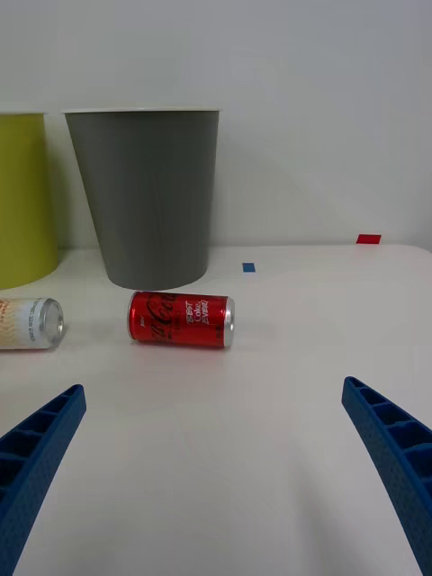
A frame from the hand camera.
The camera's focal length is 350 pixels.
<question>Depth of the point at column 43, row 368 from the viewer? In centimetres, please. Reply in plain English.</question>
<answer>The distance from the camera to the point at column 43, row 368 is 34.3 cm.</answer>
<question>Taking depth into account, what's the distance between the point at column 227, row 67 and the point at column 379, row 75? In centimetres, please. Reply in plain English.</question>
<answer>Going straight from the point at column 227, row 67 to the point at column 379, row 75 covers 23.2 cm.</answer>
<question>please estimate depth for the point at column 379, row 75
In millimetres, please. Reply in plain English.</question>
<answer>In this image, the depth of the point at column 379, row 75 is roughly 531 mm.</answer>
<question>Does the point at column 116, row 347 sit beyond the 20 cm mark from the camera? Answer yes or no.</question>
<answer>Yes.</answer>
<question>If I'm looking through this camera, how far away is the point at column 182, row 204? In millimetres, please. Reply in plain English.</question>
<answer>The z-distance from the camera to the point at column 182, row 204 is 450 mm.</answer>
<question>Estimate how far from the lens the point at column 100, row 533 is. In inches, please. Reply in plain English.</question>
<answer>Relative to the camera, the point at column 100, row 533 sits at a depth of 8.2 in.</answer>
